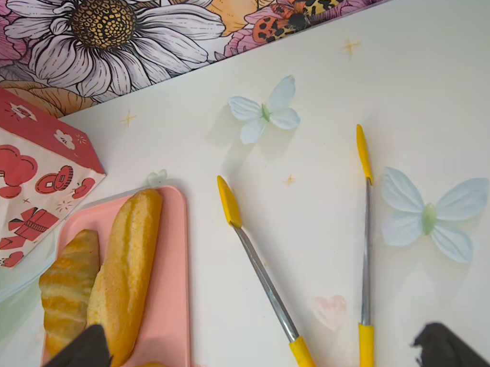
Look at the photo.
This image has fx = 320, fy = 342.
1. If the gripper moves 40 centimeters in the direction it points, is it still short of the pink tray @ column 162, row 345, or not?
nope
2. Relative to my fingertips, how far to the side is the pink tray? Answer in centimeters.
12.4 centimeters left
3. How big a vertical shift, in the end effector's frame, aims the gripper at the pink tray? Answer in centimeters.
27.7 centimeters down
